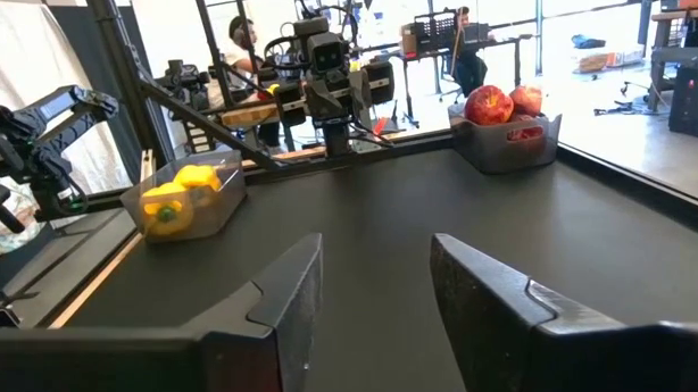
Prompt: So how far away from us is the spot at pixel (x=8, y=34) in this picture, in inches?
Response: 77.1 inches

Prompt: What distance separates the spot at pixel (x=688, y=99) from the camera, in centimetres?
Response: 269.8 centimetres

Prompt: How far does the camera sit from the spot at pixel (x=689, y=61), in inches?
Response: 104.9 inches

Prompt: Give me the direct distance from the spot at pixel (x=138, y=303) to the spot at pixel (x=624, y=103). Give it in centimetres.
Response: 419.8 centimetres

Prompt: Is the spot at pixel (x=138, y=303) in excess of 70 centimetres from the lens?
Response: No

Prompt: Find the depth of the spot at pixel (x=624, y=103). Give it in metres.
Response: 3.395 metres

